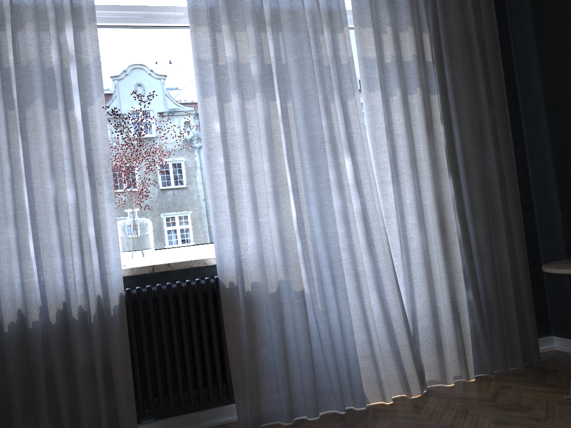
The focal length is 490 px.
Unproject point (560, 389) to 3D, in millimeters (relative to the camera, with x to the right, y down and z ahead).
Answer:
(1329, 813, 2393)

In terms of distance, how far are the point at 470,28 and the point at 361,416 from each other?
2.21 m

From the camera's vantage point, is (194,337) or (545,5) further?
(545,5)

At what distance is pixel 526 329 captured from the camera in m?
2.84

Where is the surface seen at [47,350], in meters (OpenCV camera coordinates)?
(-1.04, 0.56, 2.16)

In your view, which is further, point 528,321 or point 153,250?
point 528,321

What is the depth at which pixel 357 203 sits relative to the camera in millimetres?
2588

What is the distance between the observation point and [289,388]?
7.90 ft

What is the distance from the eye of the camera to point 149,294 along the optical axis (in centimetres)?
230

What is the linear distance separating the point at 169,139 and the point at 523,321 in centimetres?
227

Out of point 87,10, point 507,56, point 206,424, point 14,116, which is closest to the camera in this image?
point 14,116

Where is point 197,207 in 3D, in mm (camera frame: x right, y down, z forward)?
(-491, -83, 2763)

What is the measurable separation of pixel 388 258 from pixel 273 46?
4.08 ft

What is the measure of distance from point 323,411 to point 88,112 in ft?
5.94

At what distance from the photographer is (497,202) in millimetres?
2807

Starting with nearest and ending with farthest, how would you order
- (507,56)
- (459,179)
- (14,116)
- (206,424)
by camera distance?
(14,116)
(206,424)
(459,179)
(507,56)

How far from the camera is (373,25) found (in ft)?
8.87

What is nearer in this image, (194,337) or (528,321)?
(194,337)

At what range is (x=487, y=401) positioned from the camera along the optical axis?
236 cm

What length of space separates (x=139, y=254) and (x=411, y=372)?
4.91 feet

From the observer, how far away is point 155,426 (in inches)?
94.7

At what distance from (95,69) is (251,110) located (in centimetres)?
75

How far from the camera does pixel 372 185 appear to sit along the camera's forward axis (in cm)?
262
